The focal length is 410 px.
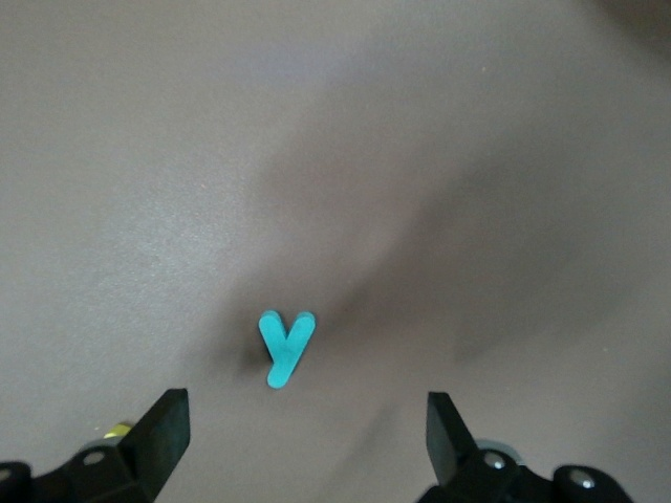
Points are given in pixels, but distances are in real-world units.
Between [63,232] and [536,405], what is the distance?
22.7 cm

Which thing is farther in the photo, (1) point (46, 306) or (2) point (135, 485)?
(1) point (46, 306)

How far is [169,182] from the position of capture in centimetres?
17.0

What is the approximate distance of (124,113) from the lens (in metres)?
0.166

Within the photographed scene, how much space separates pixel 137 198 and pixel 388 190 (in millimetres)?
106

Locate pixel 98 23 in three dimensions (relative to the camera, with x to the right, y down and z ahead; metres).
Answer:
(-0.096, -0.092, 0.161)

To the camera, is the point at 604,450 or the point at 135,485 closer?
the point at 135,485

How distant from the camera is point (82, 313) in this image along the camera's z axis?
177 millimetres

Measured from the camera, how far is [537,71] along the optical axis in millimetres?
168

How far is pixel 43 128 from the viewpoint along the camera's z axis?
0.166m

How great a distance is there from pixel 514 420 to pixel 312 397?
9.6 cm

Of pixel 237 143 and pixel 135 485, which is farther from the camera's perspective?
pixel 237 143

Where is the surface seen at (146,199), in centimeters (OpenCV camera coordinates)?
(-8.1, -2.3, 17.1)

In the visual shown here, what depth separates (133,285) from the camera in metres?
0.176

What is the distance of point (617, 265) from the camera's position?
7.15 inches

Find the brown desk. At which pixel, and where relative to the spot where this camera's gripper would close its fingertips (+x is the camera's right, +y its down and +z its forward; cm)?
(472, 126), offset (6.8, -11.3, 0.7)

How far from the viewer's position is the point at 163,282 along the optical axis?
0.578ft

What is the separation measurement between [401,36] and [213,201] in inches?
4.08
